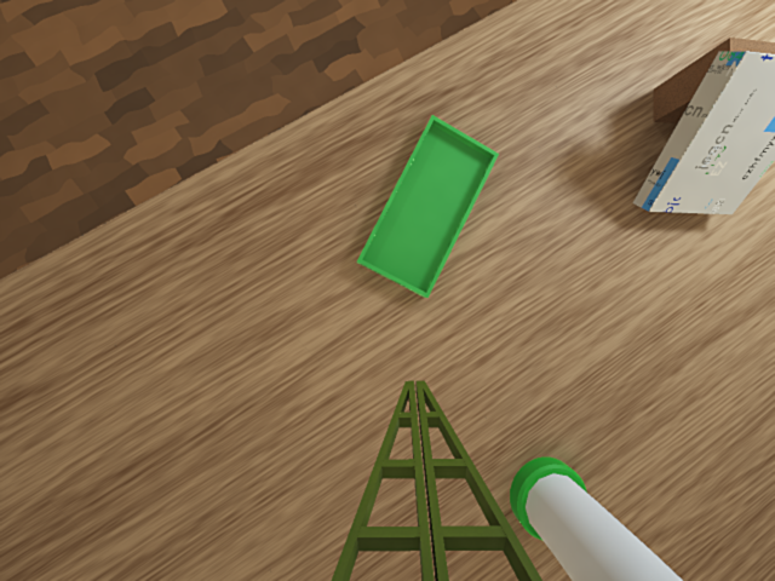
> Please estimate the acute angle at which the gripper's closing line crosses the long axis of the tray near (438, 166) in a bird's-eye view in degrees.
Around 62°.
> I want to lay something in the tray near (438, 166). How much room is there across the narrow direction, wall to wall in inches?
Around 3 inches.
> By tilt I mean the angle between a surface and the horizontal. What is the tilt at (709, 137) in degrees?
Around 38°.
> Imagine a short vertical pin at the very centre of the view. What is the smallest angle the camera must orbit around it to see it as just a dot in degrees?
Around 7°.
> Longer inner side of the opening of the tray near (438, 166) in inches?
Around 7 inches.
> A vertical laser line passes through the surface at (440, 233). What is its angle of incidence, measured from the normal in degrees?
Around 0°.
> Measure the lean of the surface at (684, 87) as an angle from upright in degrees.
Around 0°.
